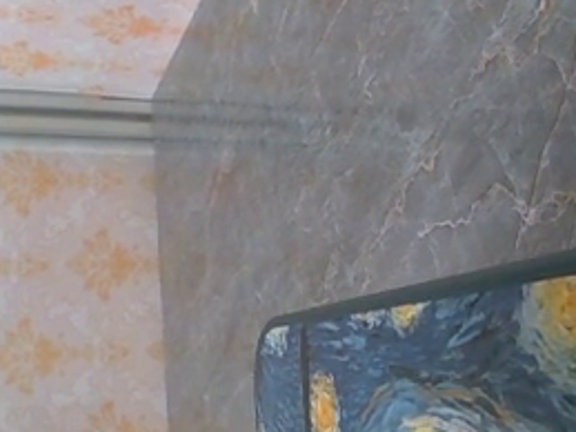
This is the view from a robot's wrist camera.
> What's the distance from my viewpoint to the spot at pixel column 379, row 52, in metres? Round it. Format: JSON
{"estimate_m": 0.30}
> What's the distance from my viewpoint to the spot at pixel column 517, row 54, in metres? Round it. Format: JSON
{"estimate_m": 0.22}
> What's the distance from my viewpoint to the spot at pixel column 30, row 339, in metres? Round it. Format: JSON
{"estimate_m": 0.69}
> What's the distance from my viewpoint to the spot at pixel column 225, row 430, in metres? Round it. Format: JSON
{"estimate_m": 0.48}
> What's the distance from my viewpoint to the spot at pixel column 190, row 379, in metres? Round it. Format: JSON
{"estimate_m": 0.57}
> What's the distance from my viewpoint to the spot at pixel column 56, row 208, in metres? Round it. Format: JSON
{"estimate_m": 0.72}
